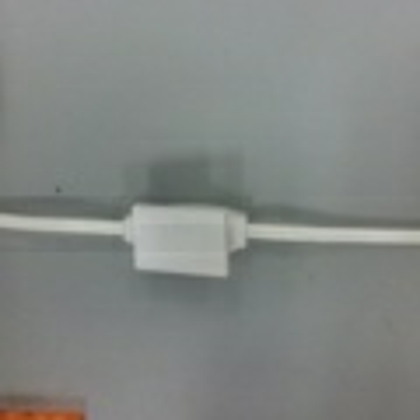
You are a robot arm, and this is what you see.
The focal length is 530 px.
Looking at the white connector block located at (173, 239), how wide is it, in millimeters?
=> 29
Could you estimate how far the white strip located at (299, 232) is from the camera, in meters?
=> 0.250
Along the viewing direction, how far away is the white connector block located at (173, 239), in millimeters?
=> 237
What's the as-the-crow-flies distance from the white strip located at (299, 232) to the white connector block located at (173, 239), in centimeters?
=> 6.0
